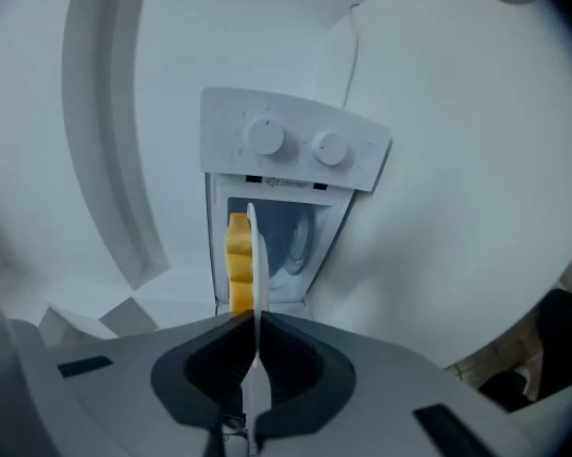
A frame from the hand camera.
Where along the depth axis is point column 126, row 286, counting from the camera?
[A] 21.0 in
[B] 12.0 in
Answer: [A]
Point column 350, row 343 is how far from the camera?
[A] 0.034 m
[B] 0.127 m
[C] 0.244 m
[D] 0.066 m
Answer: [D]
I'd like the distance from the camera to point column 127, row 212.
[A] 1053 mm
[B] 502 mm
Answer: [B]
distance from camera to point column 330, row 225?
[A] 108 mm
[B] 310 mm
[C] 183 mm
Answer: [B]
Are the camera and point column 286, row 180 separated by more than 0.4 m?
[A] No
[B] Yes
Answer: [A]
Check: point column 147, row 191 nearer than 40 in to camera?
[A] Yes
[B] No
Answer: [A]
